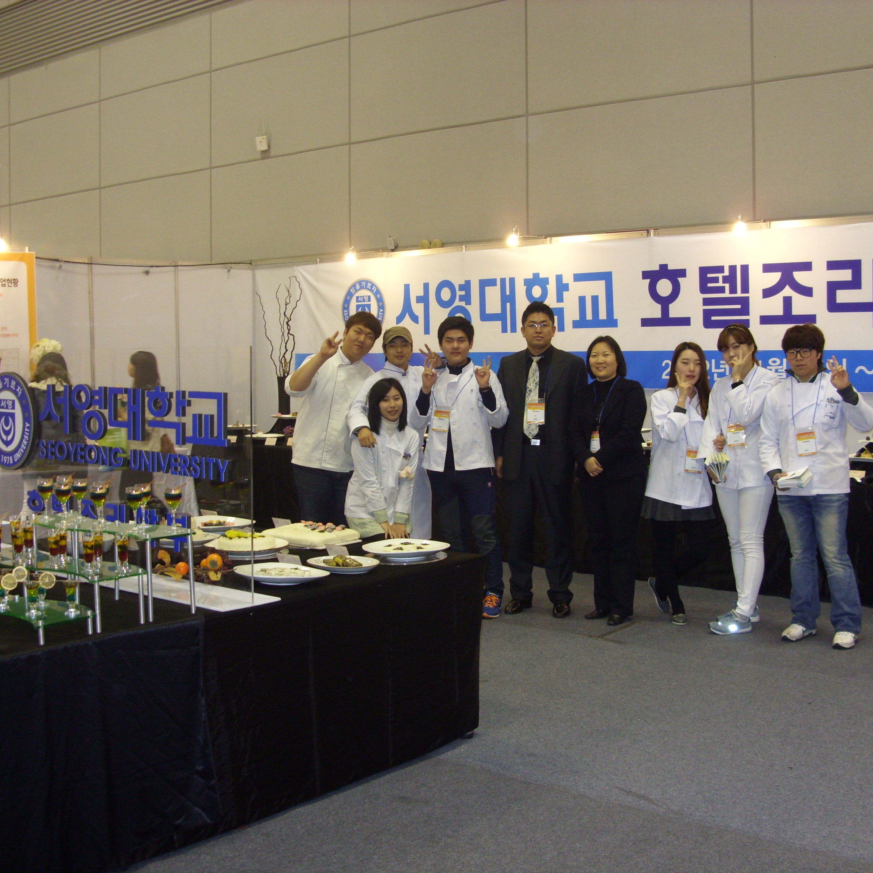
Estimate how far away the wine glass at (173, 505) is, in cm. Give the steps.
Opposite edges: (171, 487), (171, 524)
Physical size ≈ 11.6 cm
Size in pixels = 524 − 487 = 37 px
Focal length ≈ 1280 px
Distance from the camera = focal length × physical size / size in pixels = 1280 × 11.6 / 37 = 401.3 cm
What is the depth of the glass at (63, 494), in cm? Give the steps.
Opposite edges: (63, 476), (62, 512)
Physical size ≈ 12.2 cm
Size in pixels = √((63 − 62)² + (512 − 476)²) = 36 px
Distance from the camera = focal length × physical size / size in pixels = 1280 × 12.2 / 36 = 433.8 cm
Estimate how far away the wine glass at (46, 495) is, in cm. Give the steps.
Opposite edges: (45, 478), (44, 510)
Physical size ≈ 10.5 cm
Size in pixels = √((45 − 44)² + (510 − 478)²) = 32 px
Distance from the camera = focal length × physical size / size in pixels = 1280 × 10.5 / 32 = 420.0 cm
